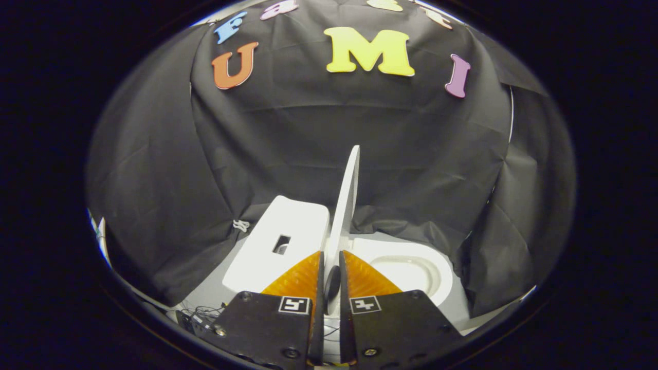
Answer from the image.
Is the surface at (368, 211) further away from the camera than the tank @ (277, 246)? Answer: Yes
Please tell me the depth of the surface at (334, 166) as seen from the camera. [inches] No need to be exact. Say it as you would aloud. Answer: Thirty-eight inches
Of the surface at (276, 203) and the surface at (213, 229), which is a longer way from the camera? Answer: The surface at (213, 229)
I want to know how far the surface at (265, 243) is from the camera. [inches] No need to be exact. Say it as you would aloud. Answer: Fourteen inches
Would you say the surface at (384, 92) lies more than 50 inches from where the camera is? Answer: No
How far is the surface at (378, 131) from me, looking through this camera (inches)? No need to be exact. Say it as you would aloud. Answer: Thirty-one inches
